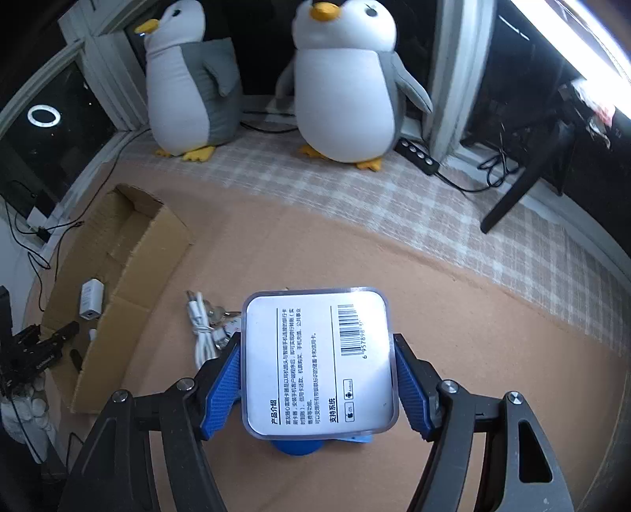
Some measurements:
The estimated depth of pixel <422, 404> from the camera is 6.6 cm.
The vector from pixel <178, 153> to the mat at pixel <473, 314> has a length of 46.8 cm.
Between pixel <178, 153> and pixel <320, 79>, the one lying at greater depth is pixel <178, 153>.
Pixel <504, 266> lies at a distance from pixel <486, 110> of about 19.8 cm.
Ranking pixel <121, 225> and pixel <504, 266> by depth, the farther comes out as pixel <121, 225>.
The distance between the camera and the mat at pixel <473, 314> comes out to 19.2 cm.
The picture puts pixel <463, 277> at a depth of 20.7 cm.
